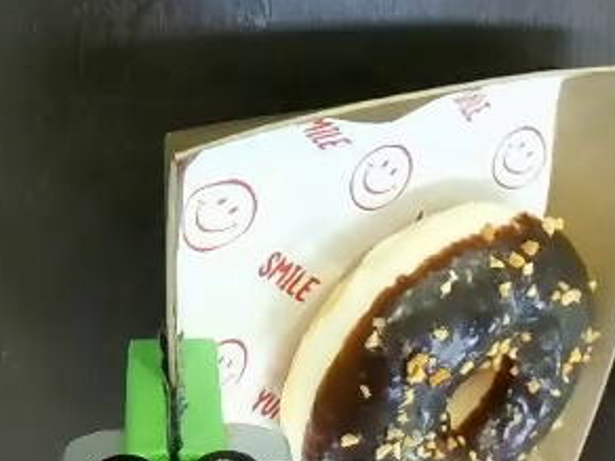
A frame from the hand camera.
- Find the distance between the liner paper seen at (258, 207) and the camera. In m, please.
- ~0.157 m.
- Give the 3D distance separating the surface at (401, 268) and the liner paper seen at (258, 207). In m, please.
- ~0.036 m.
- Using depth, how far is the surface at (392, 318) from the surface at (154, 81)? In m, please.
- ~0.077 m.
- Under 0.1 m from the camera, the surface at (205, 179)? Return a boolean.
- False
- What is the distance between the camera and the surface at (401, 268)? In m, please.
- ~0.169 m.
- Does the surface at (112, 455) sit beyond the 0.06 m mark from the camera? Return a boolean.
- True
